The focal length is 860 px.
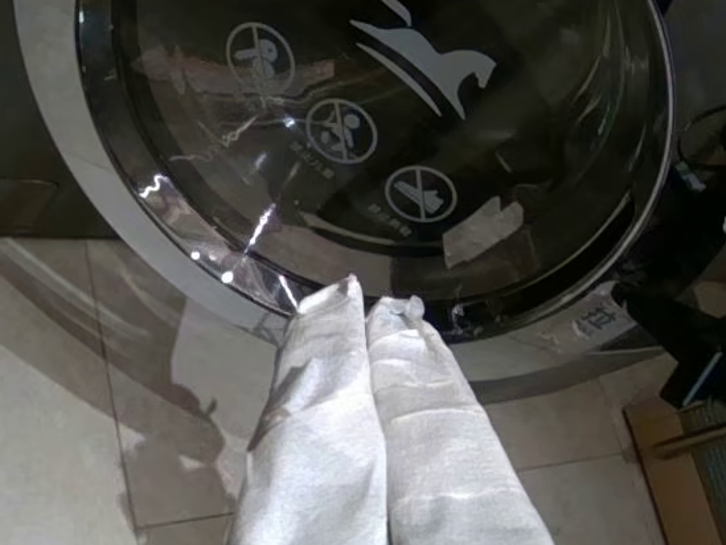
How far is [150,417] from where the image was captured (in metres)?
1.09

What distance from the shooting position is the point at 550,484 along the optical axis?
150.9 centimetres

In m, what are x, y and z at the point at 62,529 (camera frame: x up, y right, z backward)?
(-0.300, -0.352, -0.956)

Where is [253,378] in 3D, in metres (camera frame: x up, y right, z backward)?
(-0.152, -0.159, -1.212)

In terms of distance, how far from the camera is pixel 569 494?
1.53 metres

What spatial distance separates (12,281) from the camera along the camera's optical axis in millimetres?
1055

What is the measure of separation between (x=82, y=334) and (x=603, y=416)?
1.04m

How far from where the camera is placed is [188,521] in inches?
41.68

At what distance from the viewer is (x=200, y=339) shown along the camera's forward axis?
1.19 metres

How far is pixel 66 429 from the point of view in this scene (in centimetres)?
101.5

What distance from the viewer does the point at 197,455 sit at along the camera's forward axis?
1.11 meters

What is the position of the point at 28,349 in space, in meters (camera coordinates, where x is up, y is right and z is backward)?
(-0.095, -0.414, -1.027)

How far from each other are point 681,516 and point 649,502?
62mm

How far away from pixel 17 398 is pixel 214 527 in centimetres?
29.8

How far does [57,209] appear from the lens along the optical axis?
1.04 metres
